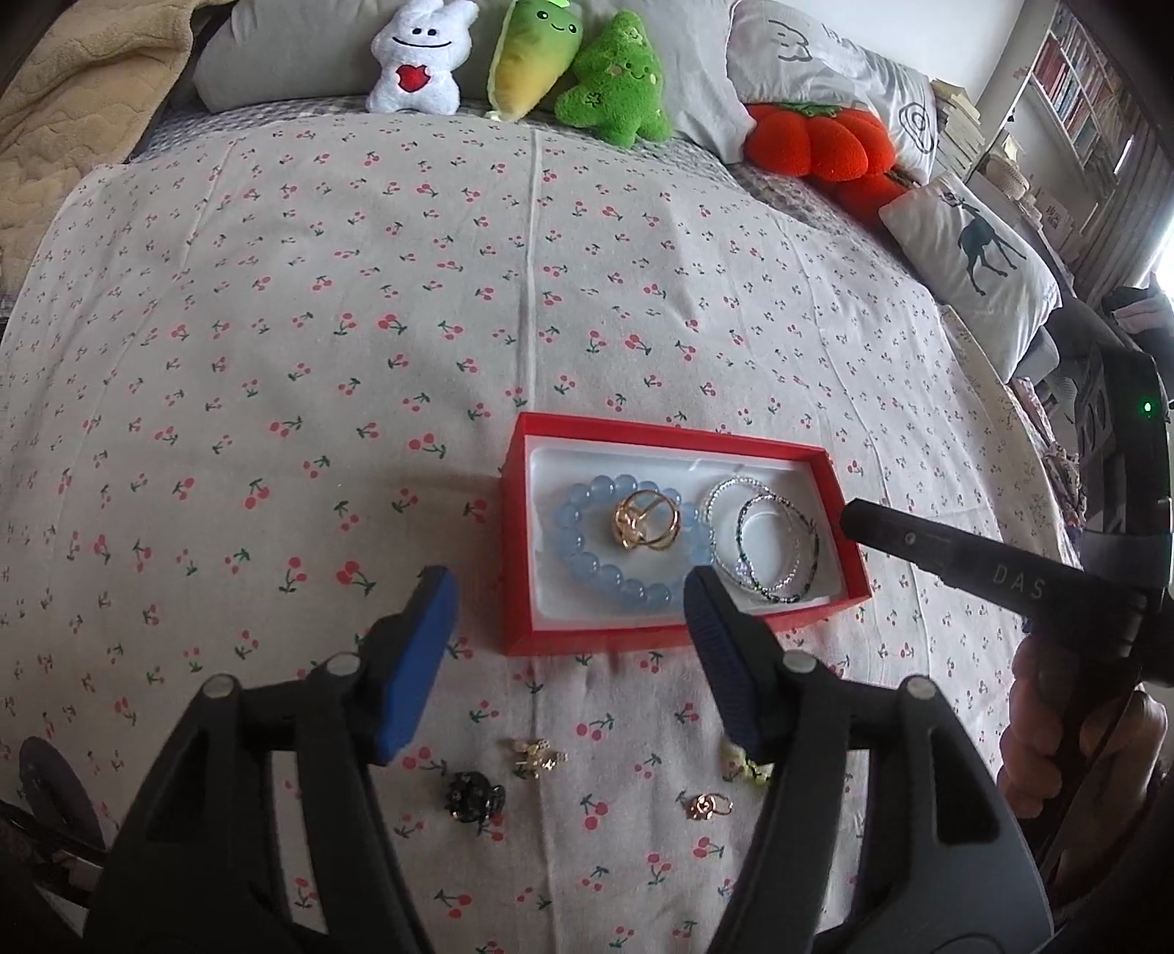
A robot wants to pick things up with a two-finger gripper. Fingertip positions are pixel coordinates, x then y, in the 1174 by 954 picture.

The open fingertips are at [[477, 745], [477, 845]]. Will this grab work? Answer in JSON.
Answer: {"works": true}

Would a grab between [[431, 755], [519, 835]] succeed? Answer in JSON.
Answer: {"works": false, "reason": "slips"}

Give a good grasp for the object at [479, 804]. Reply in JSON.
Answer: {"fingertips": [[470, 845], [477, 746]]}

